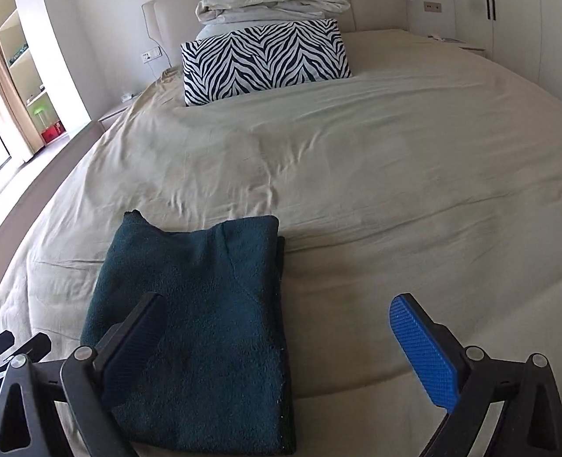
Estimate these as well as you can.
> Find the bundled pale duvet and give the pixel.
[273, 1]
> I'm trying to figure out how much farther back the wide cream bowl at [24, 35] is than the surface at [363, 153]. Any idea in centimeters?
not in frame
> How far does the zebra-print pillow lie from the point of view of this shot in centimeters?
approximately 72.6 cm
